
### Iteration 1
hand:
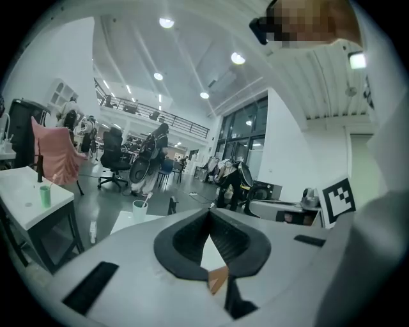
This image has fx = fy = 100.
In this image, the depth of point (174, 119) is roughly 6.09 m.

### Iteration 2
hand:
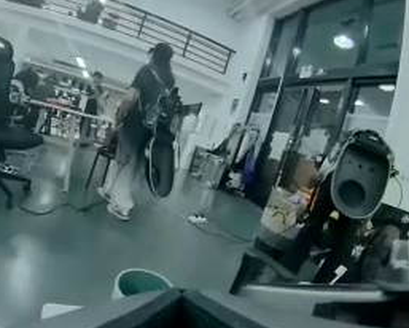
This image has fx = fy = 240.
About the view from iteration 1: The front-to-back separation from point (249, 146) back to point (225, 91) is 0.73 m.
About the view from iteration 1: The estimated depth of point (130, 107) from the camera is 4.81 m.
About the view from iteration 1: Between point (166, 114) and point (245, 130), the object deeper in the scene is point (166, 114).
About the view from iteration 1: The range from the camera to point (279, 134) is 2.49 m.
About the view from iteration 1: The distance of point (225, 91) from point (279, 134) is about 3.90 m.
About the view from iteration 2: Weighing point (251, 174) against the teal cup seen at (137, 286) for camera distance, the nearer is the teal cup seen at (137, 286).
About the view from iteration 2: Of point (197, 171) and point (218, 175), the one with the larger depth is point (197, 171).
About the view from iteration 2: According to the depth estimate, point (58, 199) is 1.75 m from the camera.
